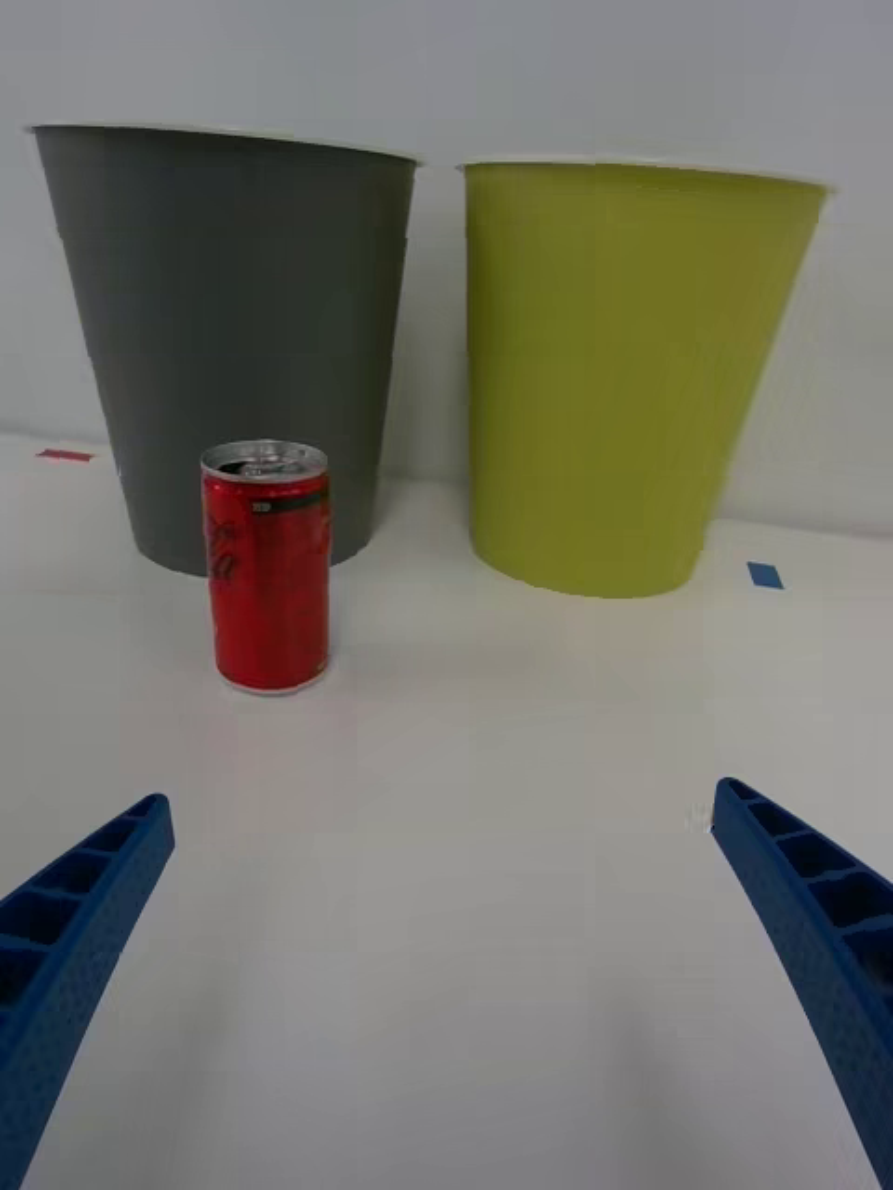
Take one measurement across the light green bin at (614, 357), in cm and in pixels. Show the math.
Actual size ≈ 22.7 cm
Edge pixels: (638, 596), (646, 167)
Apparent size = √((646 − 638)² + (596 − 167)²) = 429 px
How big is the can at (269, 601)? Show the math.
Actual size ≈ 11.3 cm
Edge pixels: (263, 439), (273, 692)
Apparent size = √((273 − 263)² + (692 − 439)²) = 253 px
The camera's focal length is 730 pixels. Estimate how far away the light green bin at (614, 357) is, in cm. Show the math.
Distance = focal length × actual size ÷ apparent size = 730 × 22.7 ÷ 429 = 38.6 cm
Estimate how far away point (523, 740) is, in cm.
31.4
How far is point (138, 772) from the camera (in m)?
0.281
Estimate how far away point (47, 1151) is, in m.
0.169
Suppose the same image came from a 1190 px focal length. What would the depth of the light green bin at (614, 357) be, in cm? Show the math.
Distance = focal length × actual size ÷ apparent size = 1190 × 22.7 ÷ 429 = 63.0 cm
